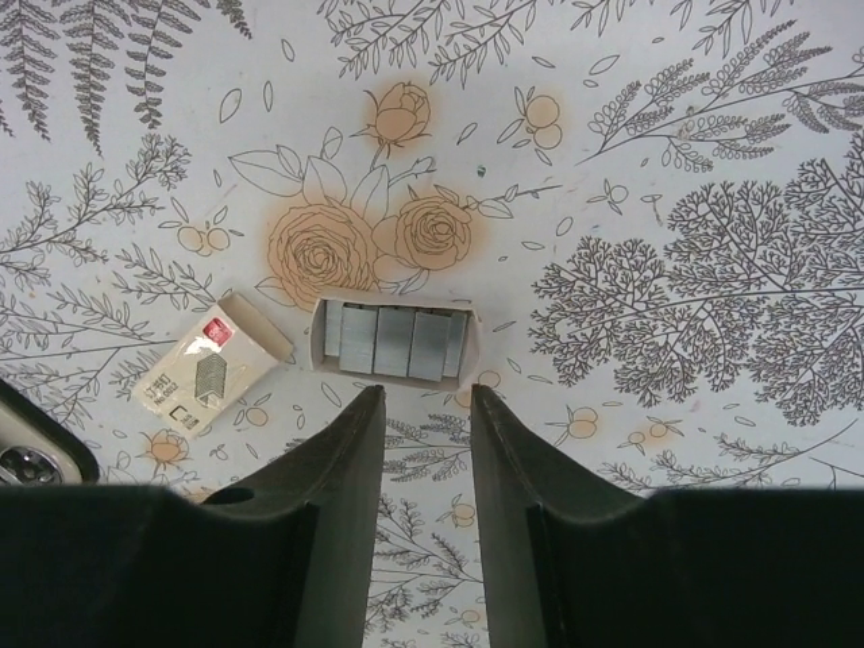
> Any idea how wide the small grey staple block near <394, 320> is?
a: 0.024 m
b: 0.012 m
b
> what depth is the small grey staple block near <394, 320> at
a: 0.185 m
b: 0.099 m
a
